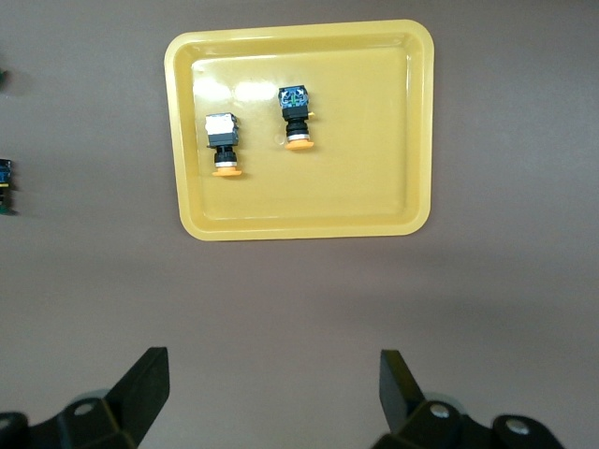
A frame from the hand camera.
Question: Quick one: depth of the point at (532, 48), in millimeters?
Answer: The point at (532, 48) sits about 456 mm away.

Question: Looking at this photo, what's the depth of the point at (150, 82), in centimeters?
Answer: About 48.8 cm from the camera.

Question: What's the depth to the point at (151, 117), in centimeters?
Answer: About 49.6 cm from the camera.

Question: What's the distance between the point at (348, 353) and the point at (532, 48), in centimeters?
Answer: Just about 48.3 cm.

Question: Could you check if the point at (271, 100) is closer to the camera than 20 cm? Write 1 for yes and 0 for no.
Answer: 0

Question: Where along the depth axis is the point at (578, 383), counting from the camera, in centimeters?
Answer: Depth: 53.9 cm.

